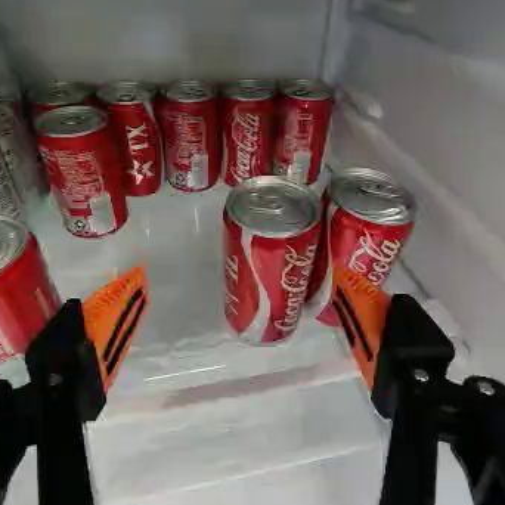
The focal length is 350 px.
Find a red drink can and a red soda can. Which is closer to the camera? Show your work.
Red drink can: pixel (306, 101), depth ≈ 33.9 cm
Red soda can: pixel (270, 211), depth ≈ 20.2 cm
Depths: 20.2 < 33.9
Closer to the camera: red soda can
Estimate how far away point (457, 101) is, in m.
0.233
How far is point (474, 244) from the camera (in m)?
0.232
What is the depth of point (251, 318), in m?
0.227
